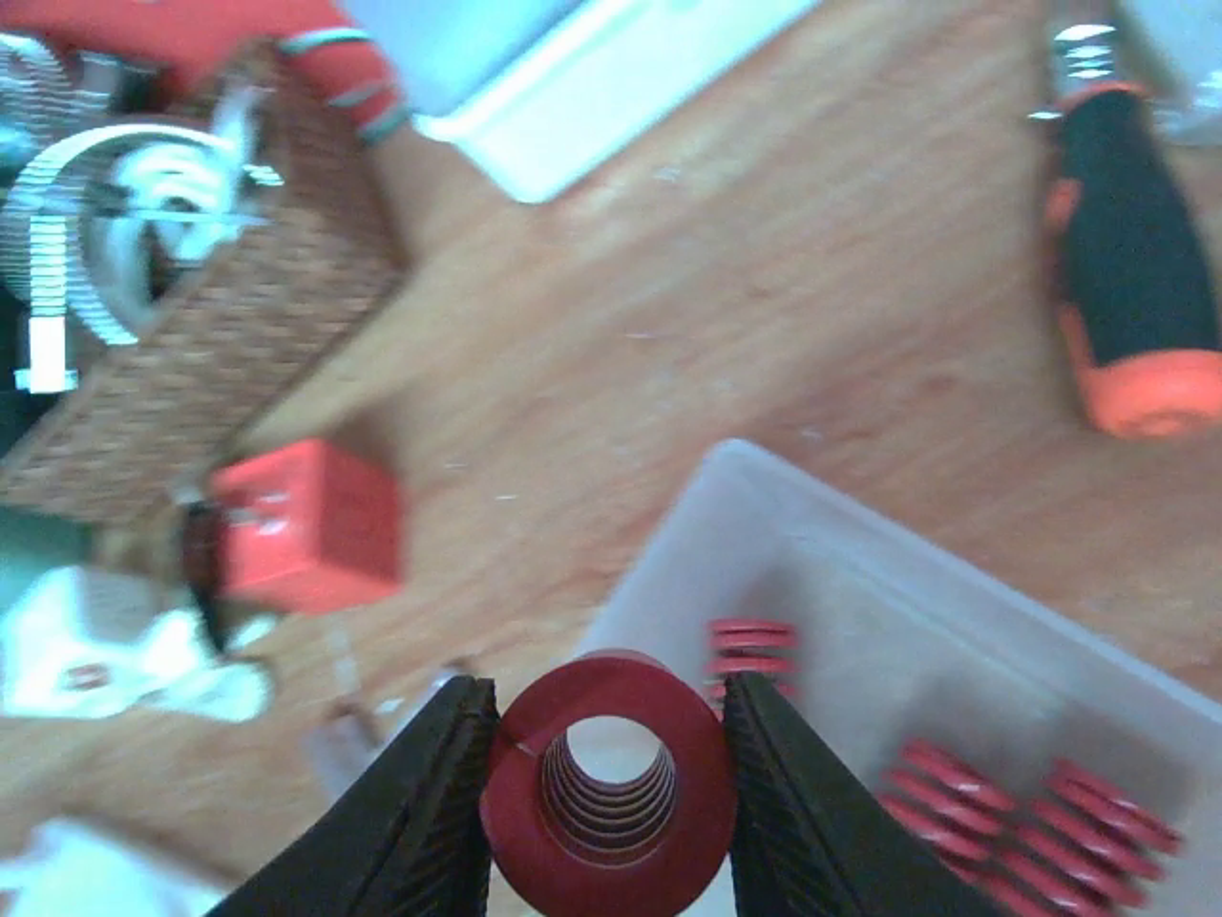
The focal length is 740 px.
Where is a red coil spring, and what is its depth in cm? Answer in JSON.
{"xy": [749, 644], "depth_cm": 22.7}
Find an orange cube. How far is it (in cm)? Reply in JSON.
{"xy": [312, 535], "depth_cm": 30.1}
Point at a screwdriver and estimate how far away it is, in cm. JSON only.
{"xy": [1138, 314], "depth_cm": 20.2}
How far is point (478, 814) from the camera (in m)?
0.084
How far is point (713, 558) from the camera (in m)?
0.227
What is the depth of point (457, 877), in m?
0.077
